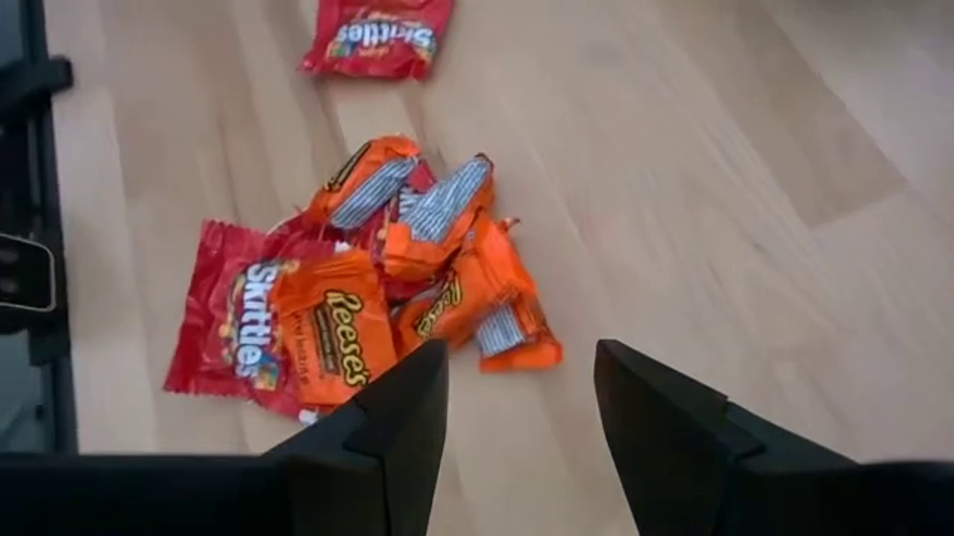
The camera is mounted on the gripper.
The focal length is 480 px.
Input: Is it wrong to say that the orange pack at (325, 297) sits right of the orange packet at (488, 277) from the camera's point of view?
Output: Yes.
Input: If the orange pack stays put and the orange packet at (488, 277) is nudged so they separate, which way is the orange packet at (488, 277) nudged, right or left, as the camera sees it?
Output: Right.
